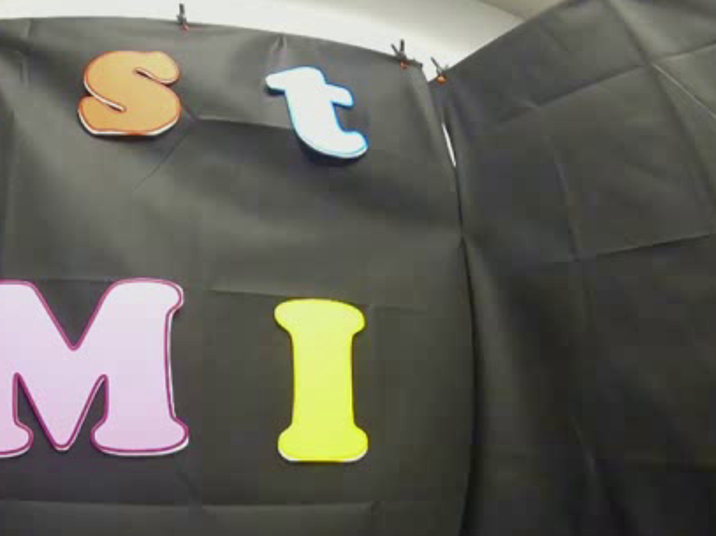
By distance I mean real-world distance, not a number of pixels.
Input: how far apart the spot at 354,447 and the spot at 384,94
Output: 882 mm
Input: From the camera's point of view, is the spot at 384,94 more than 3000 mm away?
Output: no
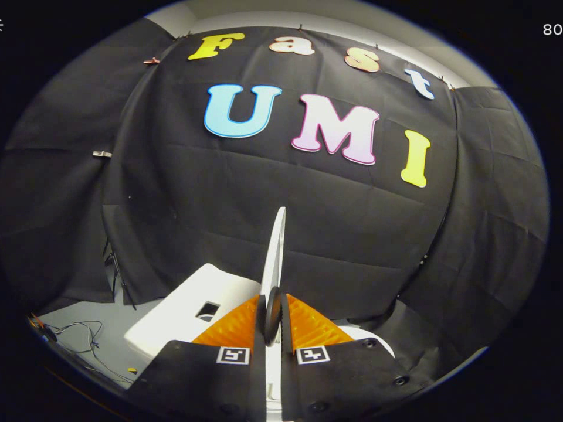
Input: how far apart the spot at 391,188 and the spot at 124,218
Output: 1405 mm
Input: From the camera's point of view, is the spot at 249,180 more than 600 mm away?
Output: yes
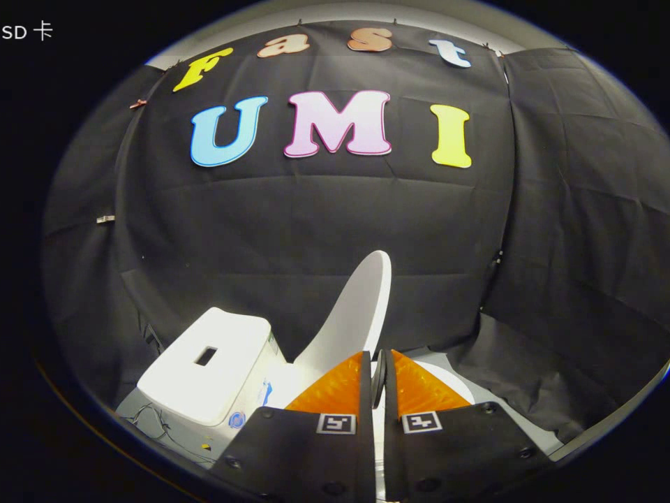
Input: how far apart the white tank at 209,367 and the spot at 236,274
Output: 582 mm
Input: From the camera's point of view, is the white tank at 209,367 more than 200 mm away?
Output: yes
